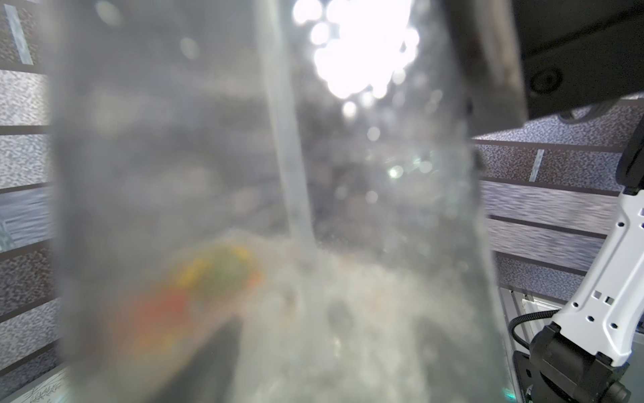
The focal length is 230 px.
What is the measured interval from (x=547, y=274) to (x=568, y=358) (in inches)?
14.25

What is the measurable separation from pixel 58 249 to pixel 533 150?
74.1 cm

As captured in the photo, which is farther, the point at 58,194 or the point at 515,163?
the point at 515,163

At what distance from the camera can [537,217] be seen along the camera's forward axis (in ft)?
1.784

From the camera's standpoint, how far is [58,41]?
11.3 centimetres

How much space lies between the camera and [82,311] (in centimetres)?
10.7

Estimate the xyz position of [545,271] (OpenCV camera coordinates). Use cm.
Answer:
(54.8, 16.5, 56.2)

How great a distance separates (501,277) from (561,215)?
19.9 cm

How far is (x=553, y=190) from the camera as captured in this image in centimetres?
51.8

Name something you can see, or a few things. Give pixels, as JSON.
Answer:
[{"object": "thin dip tube", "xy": [289, 157]}]

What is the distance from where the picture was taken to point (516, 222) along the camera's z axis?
0.565 m

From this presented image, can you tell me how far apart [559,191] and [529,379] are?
0.379 meters

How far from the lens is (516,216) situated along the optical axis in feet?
1.845

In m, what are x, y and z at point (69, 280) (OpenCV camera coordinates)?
(-0.122, 0.036, 0.107)

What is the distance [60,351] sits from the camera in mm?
108

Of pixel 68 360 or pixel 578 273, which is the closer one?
pixel 68 360

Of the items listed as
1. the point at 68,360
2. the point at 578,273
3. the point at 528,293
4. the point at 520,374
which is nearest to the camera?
the point at 68,360

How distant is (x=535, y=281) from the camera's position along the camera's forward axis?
576 millimetres
